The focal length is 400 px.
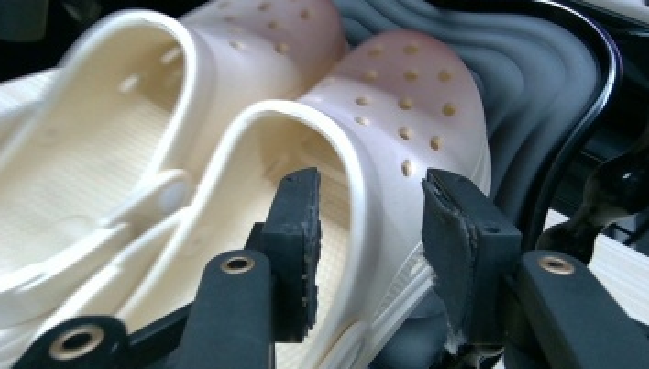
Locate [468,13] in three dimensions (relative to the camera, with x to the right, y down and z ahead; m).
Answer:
(0.111, -0.131, 0.299)

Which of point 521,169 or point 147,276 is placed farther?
point 521,169

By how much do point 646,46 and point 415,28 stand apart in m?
0.957

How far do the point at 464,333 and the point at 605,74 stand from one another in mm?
265

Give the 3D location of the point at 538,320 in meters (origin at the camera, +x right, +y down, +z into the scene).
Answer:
(0.032, 0.020, 0.058)

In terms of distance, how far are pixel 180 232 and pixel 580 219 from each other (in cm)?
13.2

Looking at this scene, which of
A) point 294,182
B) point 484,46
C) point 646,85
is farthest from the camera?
point 646,85

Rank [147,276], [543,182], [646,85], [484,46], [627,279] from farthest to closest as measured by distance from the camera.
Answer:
1. [646,85]
2. [627,279]
3. [484,46]
4. [543,182]
5. [147,276]

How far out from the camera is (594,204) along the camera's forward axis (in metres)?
0.113

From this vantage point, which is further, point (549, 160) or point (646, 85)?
point (646, 85)

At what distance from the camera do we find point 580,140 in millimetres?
241

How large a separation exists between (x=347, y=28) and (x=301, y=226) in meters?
0.267

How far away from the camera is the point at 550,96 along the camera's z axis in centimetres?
26.6

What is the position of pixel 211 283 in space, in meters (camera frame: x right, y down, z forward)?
(-0.018, 0.016, 0.064)

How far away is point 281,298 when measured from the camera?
76 mm

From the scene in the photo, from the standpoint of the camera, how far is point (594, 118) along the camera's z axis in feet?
0.809

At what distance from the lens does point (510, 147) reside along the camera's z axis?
257mm

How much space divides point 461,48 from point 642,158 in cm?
21.0

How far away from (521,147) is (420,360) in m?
0.149

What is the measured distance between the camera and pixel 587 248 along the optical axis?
4.74 inches

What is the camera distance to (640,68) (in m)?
0.981

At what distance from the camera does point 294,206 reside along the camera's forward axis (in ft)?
0.274

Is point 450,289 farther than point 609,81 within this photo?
No
